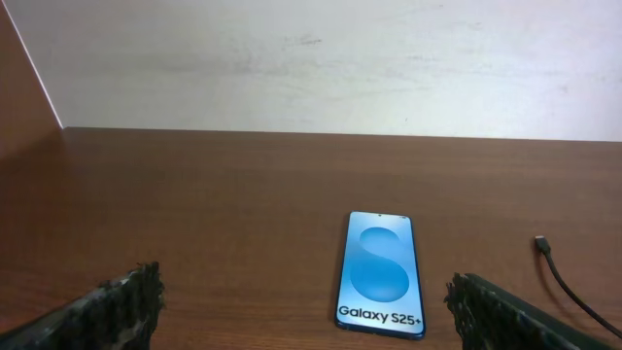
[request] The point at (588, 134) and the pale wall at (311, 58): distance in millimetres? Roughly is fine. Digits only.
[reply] 542
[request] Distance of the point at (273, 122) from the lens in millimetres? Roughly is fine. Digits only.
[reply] 629
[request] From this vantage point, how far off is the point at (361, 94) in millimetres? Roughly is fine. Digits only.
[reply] 587
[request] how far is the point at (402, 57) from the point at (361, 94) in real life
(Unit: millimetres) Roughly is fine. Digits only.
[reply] 95
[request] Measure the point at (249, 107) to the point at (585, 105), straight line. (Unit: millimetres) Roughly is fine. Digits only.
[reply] 619
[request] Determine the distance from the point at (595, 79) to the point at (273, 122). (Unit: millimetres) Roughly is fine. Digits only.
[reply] 577
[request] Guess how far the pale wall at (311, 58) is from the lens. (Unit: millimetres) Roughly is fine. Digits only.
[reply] 561
